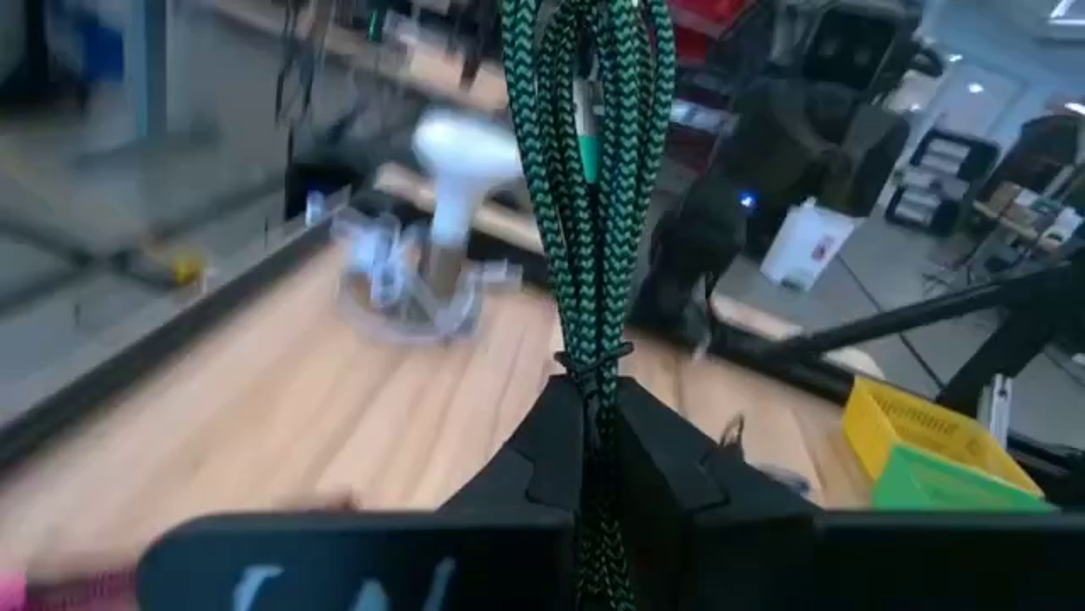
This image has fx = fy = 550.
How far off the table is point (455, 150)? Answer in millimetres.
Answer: ~158 mm.
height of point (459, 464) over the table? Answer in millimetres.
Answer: ~0 mm.
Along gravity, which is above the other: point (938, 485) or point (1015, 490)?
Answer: Point (1015, 490).
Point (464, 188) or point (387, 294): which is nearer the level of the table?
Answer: Point (387, 294).
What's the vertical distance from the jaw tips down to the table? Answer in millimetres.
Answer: ~226 mm.
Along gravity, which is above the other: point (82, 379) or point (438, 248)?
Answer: Point (438, 248).
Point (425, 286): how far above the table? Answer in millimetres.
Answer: ~28 mm.
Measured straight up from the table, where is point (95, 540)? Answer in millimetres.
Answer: ~0 mm.
